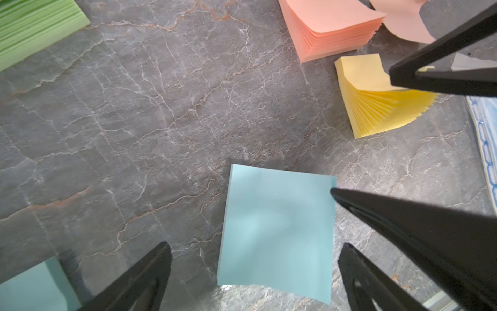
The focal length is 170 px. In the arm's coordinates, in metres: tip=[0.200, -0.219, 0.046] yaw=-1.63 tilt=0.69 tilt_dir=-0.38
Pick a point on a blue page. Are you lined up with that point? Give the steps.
Blue page: at (277, 244)
Going straight down, the gripper lands at: (242, 237)
Offset right in the image ≈ 0.024 m
Offset up in the image ≈ -0.005 m
Image right, in the arm's axes = (cos(yaw), sin(yaw)) = (cos(-1.63), sin(-1.63)) = (-0.059, -0.998)
Image up, in the arm's axes = (-sin(yaw), cos(yaw)) = (0.998, -0.059)
Move = offset right · image right + offset up · image up = 0.024 · (-0.059, -0.998) + (-0.005) · (0.998, -0.059) = (-0.006, -0.024) m
New position = tip + move = (0.200, -0.219) + (-0.006, -0.024) = (0.194, -0.243) m
Distance to move = √((-0.006)² + (-0.024)²) = 0.025 m
Lined up (within 0.02 m)? 0.025 ≥ 0.02, so no
